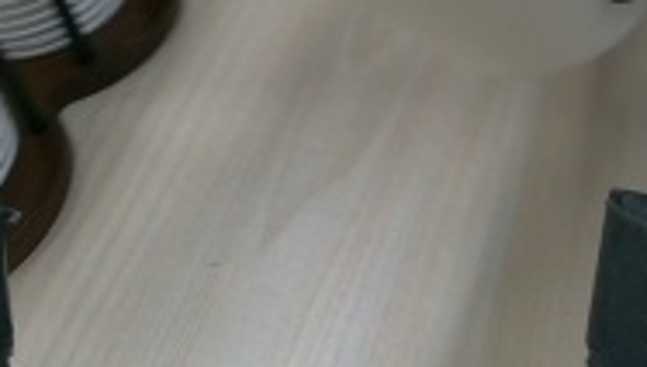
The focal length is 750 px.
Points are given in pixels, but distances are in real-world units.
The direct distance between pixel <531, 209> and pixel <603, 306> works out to 5.5 in.
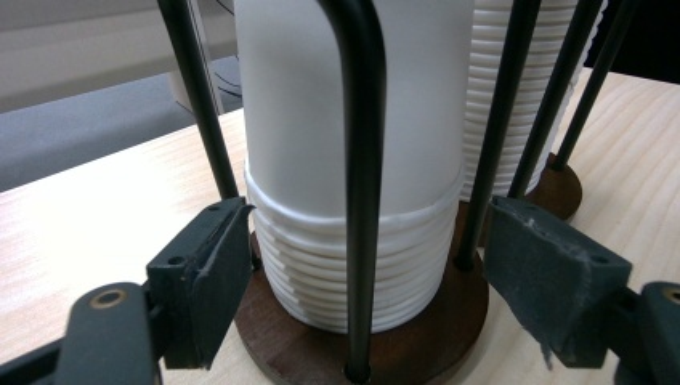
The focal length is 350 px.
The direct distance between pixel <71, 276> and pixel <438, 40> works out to 7.5 in.
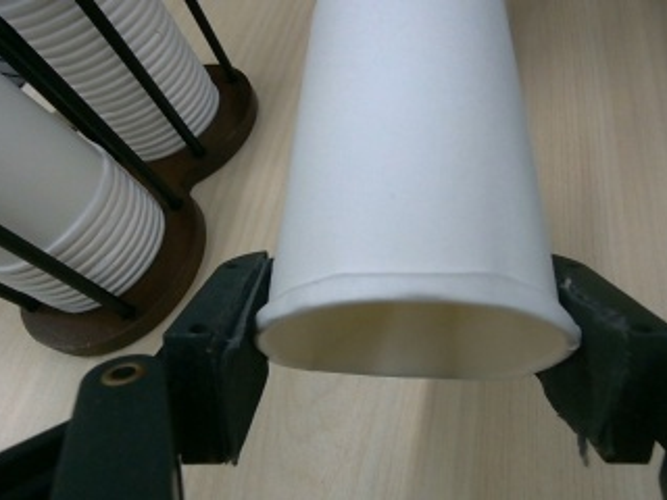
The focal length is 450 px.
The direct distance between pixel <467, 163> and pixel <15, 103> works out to 7.4 in.
